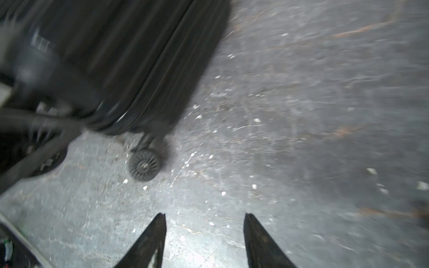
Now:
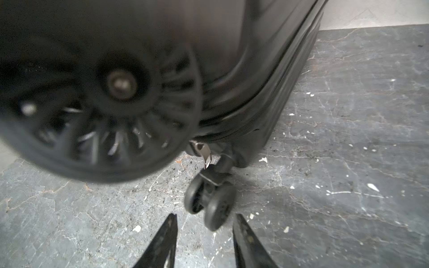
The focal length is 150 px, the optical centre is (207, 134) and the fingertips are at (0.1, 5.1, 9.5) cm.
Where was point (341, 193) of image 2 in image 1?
[240, 128]
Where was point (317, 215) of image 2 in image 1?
[227, 144]
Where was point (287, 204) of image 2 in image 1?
[211, 142]
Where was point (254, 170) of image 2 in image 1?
[193, 125]
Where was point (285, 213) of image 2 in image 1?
[210, 148]
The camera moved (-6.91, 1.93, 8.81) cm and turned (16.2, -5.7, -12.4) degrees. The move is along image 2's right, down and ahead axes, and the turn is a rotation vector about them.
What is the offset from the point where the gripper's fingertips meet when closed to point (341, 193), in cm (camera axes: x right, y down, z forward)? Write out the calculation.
Same point in image 1: (240, 128)
Lens distortion: small
Without the rotation = (240, 128) rotated by (-16.2, 5.7, 12.4) degrees = (253, 181)
Parallax in x = 253 − 341 = -88 px
Pixels from centre = 253 − 207 = 46 px
Depth = (focal length × move right − pixels from centre × move ahead) / parallax = (150 × (-6.91) − 46 × 8.81) / (-88) = (-1036.5 − 405.26) / (-88) = -1441.76 / (-88) = 16.4 cm
Right of the camera ≈ 14.7 cm
Down from the camera ≈ 6.1 cm
Offset = (right, down, depth) − fingertips = (14.7, 6.1, 16.4) − (0.1, 5.1, 9.5) = (14.6, 1.0, 6.9) cm
Between the fingers? no
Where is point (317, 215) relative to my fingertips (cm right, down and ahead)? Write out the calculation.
Same point in image 1: (227, 144)
Lens distortion: small
Without the rotation = (227, 144) rotated by (-16.2, 5.7, 12.4) degrees = (237, 195)
Parallax in x = 237 − 317 = -80 px
Pixels from centre = 237 − 207 = 30 px
Depth = (focal length × move right − pixels from centre × move ahead) / parallax = (150 × (-6.91) − 30 × 8.81) / (-80) = (-1036.5 − 264.3) / (-80) = -1300.8 / (-80) = 16.3 cm
Right of the camera ≈ 12.0 cm
Down from the camera ≈ 8.3 cm
Offset = (right, down, depth) − fingertips = (12.0, 8.3, 16.3) − (0.1, 5.1, 9.5) = (11.9, 3.2, 6.8) cm
Between the fingers? no
